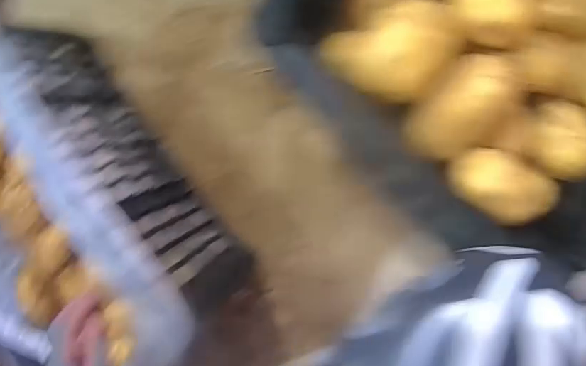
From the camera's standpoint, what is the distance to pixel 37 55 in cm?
51.3

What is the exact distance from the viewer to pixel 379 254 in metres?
0.612

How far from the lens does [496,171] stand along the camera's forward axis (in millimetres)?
318

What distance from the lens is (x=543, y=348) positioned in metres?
0.143

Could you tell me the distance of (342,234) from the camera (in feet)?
2.048

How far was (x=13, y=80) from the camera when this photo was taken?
17.58 inches

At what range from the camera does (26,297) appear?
0.601 metres

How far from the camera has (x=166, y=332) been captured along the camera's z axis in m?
0.422

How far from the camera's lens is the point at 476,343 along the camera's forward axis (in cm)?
15.0
